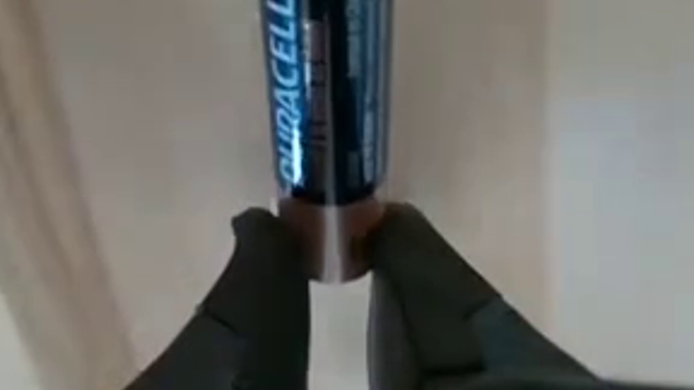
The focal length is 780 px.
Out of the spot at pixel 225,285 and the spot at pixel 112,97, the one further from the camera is the spot at pixel 112,97.
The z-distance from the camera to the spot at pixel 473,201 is 124 mm.
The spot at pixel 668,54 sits 112 mm from the camera.
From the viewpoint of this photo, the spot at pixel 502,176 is 121 mm away.
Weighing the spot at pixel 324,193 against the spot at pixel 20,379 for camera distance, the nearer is the spot at pixel 324,193.
